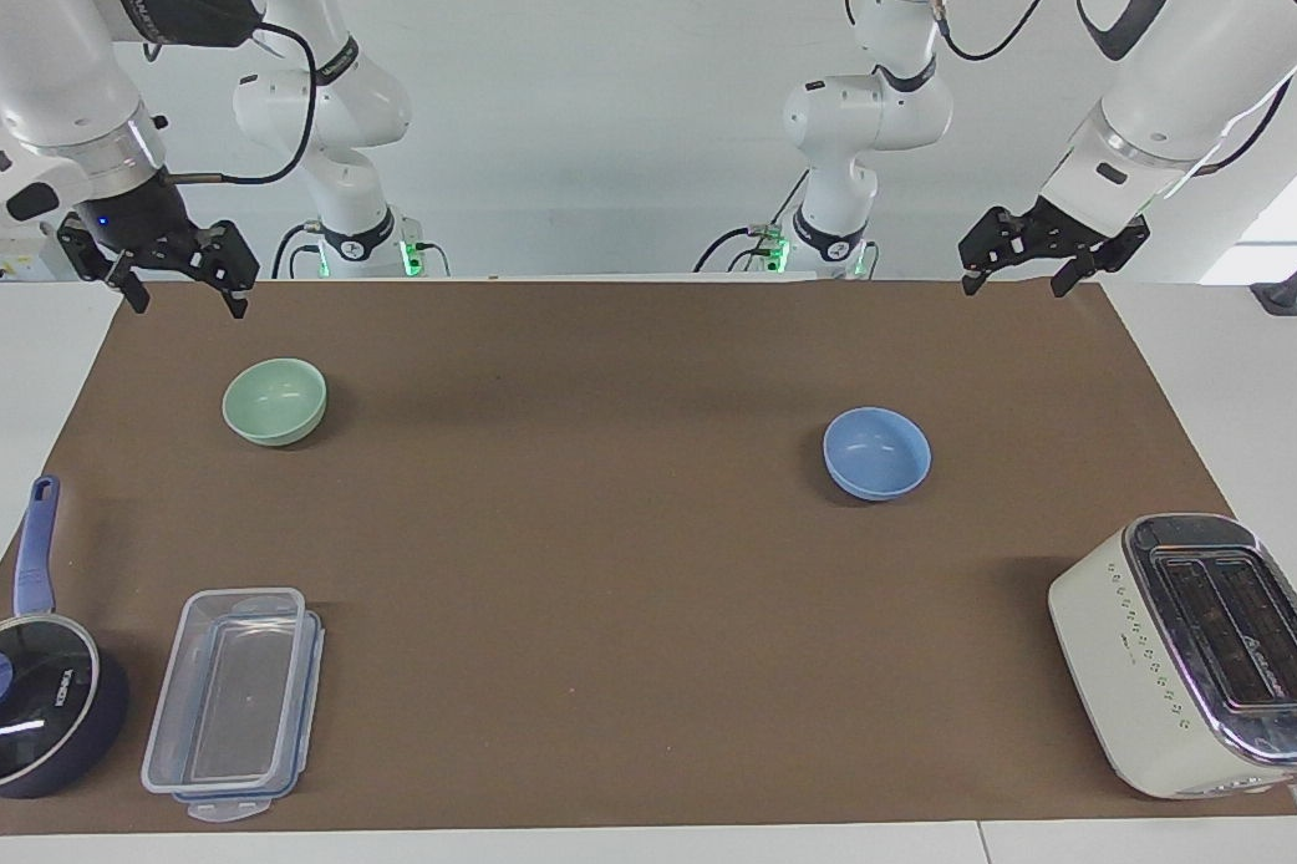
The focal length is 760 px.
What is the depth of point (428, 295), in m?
1.22
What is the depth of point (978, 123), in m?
1.76
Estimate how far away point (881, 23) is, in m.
1.02
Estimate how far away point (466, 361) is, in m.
1.14
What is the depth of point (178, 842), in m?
0.77
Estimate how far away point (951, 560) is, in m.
0.96
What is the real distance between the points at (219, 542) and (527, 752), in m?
0.47
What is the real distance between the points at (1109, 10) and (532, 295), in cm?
82.8
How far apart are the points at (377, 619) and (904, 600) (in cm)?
63.6
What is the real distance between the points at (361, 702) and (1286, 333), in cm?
148.9
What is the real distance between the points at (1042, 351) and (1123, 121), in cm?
69.8
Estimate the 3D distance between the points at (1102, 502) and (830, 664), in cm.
46.4
